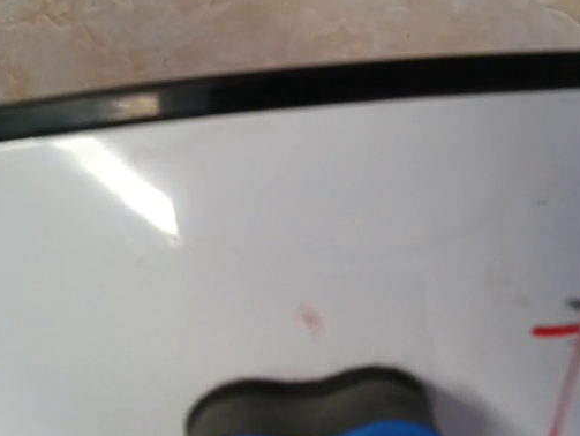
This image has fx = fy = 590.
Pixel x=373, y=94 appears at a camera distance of 7.8 cm.
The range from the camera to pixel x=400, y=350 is 8.6 cm.
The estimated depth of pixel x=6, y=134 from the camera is 8.0 cm.
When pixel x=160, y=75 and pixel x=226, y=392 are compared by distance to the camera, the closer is pixel x=226, y=392.
